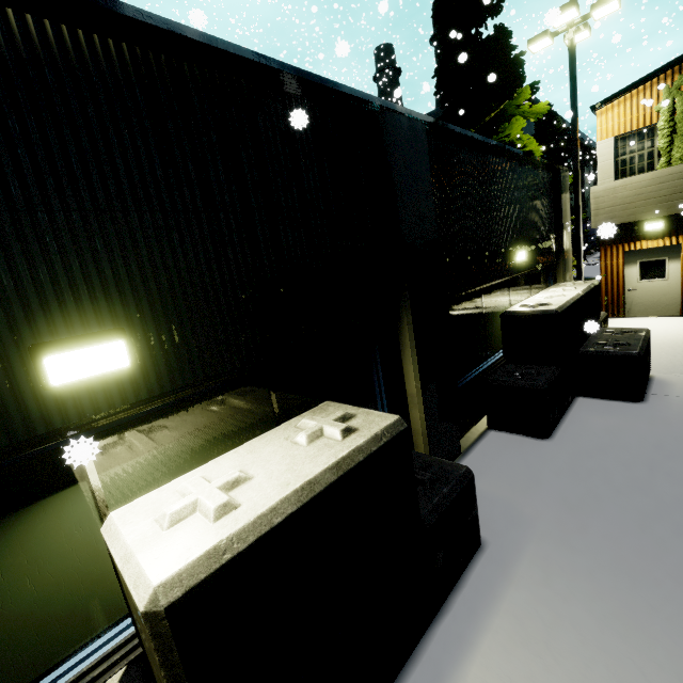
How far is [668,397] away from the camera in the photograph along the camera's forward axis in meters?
6.18

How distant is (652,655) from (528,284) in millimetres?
7681

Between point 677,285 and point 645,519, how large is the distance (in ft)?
40.7

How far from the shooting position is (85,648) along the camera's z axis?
2332 millimetres

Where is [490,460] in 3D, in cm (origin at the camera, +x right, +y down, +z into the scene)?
(228, 182, 523)

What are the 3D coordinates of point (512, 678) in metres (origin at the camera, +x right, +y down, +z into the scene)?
(1.28, 2.51, 2.55)

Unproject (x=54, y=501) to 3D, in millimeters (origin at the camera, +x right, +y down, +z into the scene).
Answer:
(-1868, 1040, 2227)

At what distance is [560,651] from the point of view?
267cm

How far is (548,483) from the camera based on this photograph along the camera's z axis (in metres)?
4.52

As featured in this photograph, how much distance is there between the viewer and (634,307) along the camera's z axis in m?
12.9

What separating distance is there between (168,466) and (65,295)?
4.76ft

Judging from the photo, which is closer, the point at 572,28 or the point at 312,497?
the point at 312,497

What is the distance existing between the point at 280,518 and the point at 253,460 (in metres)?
0.64

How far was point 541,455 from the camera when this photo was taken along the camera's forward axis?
16.9ft

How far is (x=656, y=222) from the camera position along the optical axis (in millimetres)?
11672

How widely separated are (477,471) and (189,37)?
571 centimetres

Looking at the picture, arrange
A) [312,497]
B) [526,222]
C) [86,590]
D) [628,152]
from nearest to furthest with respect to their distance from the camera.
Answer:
[312,497]
[86,590]
[526,222]
[628,152]

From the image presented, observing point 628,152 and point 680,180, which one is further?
point 628,152

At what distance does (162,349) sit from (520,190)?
329 inches

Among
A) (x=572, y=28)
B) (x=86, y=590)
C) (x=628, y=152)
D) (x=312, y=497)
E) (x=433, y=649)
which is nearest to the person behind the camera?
(x=312, y=497)

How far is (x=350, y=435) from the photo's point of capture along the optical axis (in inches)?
101

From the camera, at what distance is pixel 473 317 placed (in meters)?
6.52

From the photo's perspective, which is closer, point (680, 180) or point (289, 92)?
point (289, 92)
